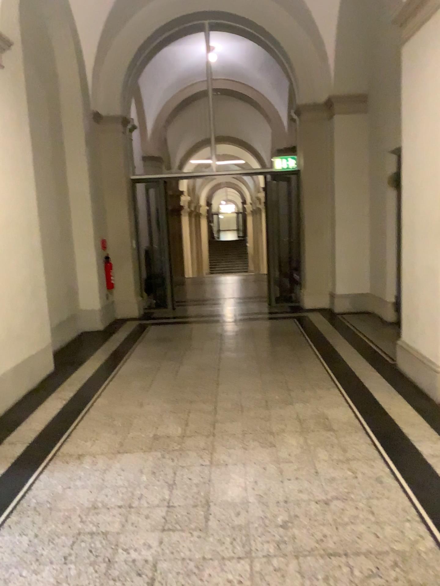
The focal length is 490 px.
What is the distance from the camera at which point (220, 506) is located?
244 centimetres

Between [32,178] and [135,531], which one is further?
[32,178]

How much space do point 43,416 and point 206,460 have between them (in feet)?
4.92

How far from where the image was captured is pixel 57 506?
8.24 ft

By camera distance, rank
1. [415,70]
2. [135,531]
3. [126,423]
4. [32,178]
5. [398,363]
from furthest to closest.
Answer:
1. [32,178]
2. [398,363]
3. [415,70]
4. [126,423]
5. [135,531]

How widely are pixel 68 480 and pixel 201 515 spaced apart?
2.81ft

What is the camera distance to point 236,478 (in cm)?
269

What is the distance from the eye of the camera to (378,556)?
6.70ft

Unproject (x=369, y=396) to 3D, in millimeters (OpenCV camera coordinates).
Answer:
(1150, 814, 3775)

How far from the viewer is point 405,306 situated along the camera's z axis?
4176 mm

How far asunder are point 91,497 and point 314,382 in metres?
2.21

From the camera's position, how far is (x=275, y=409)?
363cm

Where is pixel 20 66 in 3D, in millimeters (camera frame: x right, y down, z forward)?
(-1808, -2032, 4387)

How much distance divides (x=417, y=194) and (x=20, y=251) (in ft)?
11.3

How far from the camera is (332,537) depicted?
2.17m

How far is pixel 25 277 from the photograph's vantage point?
14.5 feet

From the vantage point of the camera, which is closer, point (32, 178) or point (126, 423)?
point (126, 423)

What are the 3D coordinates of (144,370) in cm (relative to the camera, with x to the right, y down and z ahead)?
(-74, 77, 468)

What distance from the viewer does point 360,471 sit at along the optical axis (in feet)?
8.87

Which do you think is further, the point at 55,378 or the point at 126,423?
the point at 55,378

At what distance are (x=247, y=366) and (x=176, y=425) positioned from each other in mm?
1429

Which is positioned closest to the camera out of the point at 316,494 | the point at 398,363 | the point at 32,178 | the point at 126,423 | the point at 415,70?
the point at 316,494

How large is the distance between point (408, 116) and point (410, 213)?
783 millimetres
